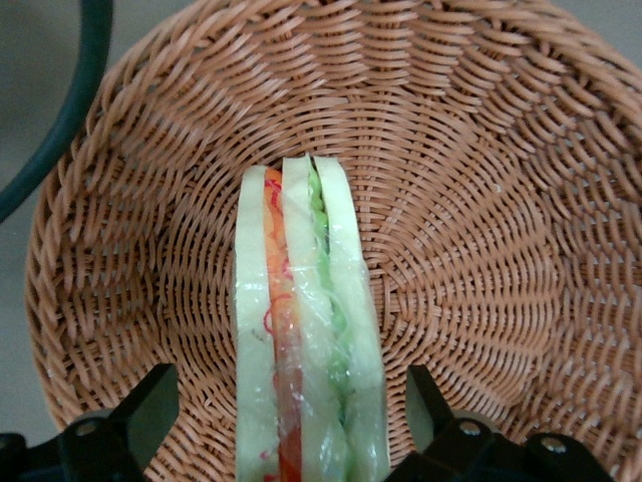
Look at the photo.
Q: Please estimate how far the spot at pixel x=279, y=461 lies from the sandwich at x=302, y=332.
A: 3.8 centimetres
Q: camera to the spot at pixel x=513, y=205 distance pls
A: 19.6 centimetres
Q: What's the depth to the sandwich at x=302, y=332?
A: 13.0 centimetres
